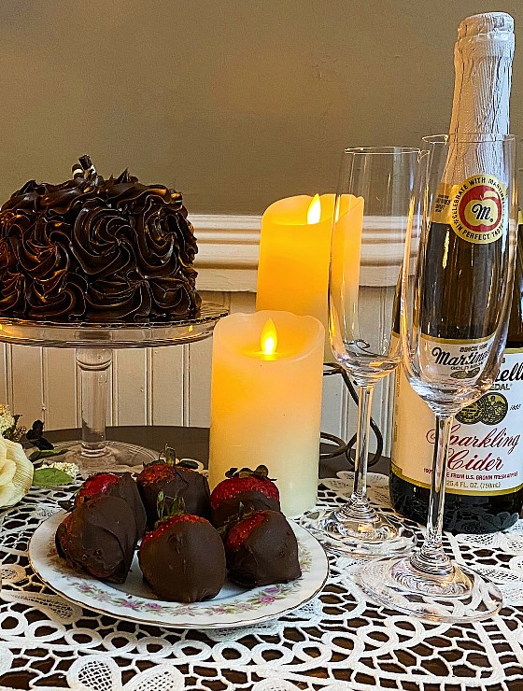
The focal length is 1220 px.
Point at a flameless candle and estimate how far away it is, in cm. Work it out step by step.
Position in the image: (267, 401)
Edges: (261, 311), (286, 514)
Size in pixels = sqrt((286 - 261)^2 + (514 - 311)^2) = 205 px
True size ≈ 12.1 cm
Depth = focal length * true size / size in pixels = 1220 * 12.1 / 205 = 72.0 cm
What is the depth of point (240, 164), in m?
1.052
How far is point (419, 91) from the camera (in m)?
1.029
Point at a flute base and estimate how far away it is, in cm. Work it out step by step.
Position in the image: (430, 592)
Edges: (357, 577), (501, 605)
Size in pixels = sqrt((501 - 357)^2 + (605 - 577)^2) = 147 px
True size ≈ 7.4 cm
Depth = focal length * true size / size in pixels = 1220 * 7.4 / 147 = 61.4 cm
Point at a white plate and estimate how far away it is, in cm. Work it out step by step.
Position in the image: (177, 614)
Edges: (35, 570), (318, 592)
Size in pixels = sqrt((318 - 35)^2 + (592 - 570)^2) = 284 px
True size ≈ 13.4 cm
Depth = focal length * true size / size in pixels = 1220 * 13.4 / 284 = 57.6 cm
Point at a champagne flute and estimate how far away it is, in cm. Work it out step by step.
Position in the image: (451, 346)
Edges: (429, 619), (477, 133)
Size in pixels = sqrt((477 - 429)^2 + (619 - 133)^2) = 488 px
True size ≈ 24.1 cm
Depth = focal length * true size / size in pixels = 1220 * 24.1 / 488 = 60.2 cm
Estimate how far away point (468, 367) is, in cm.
60.5
